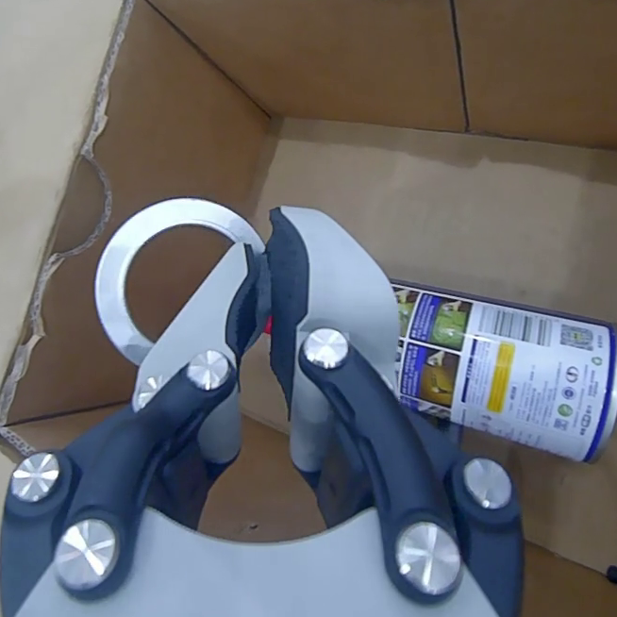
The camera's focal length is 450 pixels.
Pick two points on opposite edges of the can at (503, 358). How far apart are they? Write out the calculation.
True size ≈ 6.0 cm
Endpoints: (489, 432), (514, 304)
Size in pixels = √((514 − 489)² + (432 − 304)²) = 130 px
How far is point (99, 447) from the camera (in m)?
0.074
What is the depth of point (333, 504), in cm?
8.0
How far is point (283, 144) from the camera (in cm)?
34.0
